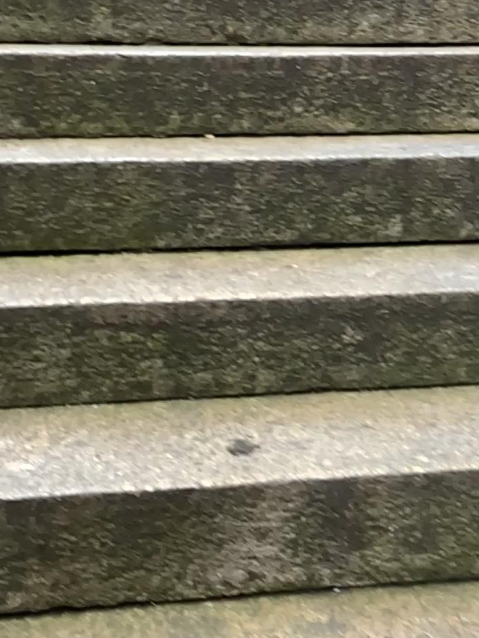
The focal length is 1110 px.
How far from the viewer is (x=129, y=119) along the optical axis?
2.14 m

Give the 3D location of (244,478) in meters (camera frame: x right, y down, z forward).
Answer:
(0.01, 0.21, 1.47)

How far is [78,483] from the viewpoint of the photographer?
1449 mm

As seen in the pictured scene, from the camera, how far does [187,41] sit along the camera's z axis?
2327mm

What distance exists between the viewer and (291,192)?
199 cm

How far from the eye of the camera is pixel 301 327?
1729mm

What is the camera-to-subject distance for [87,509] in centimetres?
142

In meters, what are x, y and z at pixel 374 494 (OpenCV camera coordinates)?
(0.18, 0.23, 1.47)

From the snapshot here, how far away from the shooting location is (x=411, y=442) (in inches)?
61.6

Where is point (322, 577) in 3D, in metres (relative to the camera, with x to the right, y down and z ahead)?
(0.11, 0.34, 1.48)

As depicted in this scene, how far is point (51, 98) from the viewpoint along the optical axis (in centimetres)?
217

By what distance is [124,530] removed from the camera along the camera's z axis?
56.3 inches
